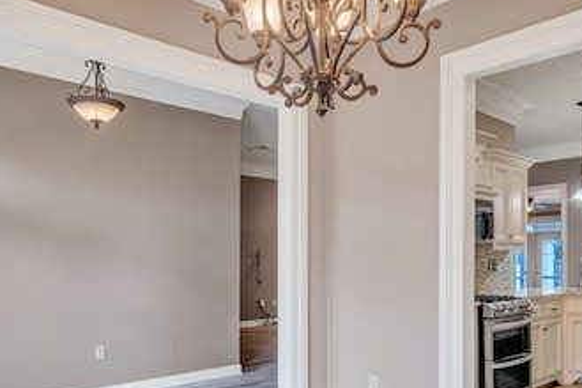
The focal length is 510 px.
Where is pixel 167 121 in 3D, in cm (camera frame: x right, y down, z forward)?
(-126, -71, 529)

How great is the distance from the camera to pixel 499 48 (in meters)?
3.00

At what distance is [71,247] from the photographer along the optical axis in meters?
4.48

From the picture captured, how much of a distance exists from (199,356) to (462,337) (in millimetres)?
3127

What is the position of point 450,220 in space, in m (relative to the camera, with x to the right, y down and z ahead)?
(0.93, 0.17, 3.06)

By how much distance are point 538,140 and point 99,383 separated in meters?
6.22

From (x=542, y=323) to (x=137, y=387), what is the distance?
3.95m

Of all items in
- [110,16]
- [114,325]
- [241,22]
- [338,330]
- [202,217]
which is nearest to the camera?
[241,22]

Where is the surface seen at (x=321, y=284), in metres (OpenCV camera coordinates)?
(0.21, 0.67, 3.70)

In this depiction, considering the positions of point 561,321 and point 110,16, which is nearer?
point 110,16

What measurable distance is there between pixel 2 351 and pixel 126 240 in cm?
144

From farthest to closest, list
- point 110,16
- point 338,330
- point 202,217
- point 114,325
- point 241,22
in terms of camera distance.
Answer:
point 202,217 → point 114,325 → point 338,330 → point 110,16 → point 241,22

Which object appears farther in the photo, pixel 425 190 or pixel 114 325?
pixel 114 325

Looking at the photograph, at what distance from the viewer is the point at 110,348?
4.57 metres

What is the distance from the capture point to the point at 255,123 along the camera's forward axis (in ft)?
23.4

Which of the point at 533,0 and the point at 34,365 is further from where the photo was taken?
the point at 34,365

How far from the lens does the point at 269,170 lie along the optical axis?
10.1 meters

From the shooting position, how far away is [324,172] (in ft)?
12.5

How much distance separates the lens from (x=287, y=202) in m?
3.62

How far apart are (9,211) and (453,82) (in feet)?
11.5

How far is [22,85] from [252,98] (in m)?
2.19

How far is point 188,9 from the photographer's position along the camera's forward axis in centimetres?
321

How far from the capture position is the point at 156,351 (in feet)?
16.0
